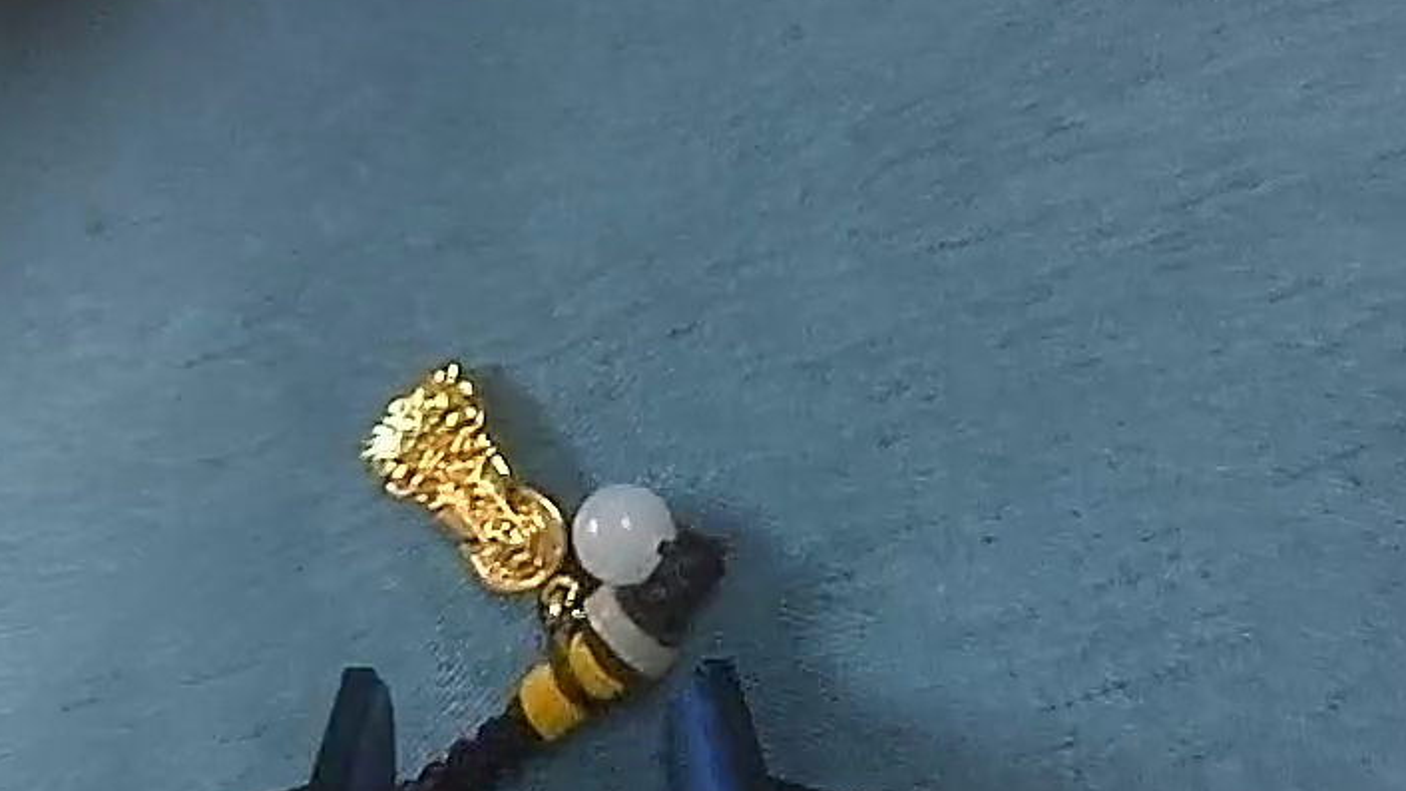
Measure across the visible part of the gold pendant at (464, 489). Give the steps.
Real span ≈ 2.6 cm
Edges: (400, 396), (536, 593)
Span in pixels = √((536 - 400)² + (593 - 396)²) = 239 px
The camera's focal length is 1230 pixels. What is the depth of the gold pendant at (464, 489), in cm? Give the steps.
Depth = focal length · real span / span in pixels = 1230 · 2.6 / 239 = 13.4 cm
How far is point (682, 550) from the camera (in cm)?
11.9
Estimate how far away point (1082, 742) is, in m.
0.109
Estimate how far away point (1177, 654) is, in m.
0.106
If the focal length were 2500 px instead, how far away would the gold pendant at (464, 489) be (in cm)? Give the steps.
Depth = focal length · real span / span in pixels = 2500 · 2.6 / 239 = 27.2 cm
